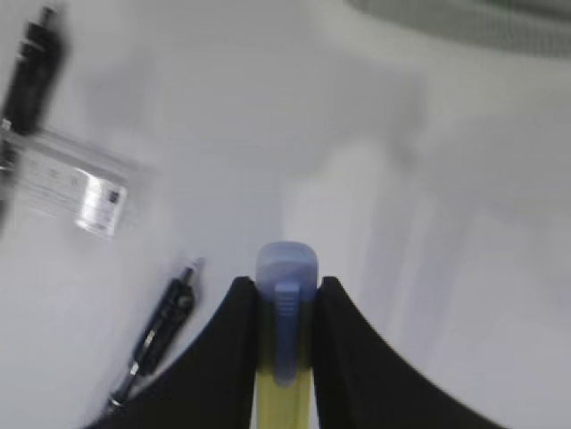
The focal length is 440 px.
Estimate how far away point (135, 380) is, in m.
0.219
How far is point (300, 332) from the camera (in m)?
0.108
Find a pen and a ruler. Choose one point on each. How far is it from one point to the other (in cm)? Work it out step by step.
Pen: pixel (154, 342), depth ≈ 21.6 cm
Ruler: pixel (71, 186), depth ≈ 21.0 cm
Gap across the image ≈ 8.5 cm
Depth gap = 21.6 - 21.0 = 0.6 cm
Straight-line distance = √(gap across the image² + depth gap²) = √(8.5² + 0.6²) = 8.5 cm
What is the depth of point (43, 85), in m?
0.205
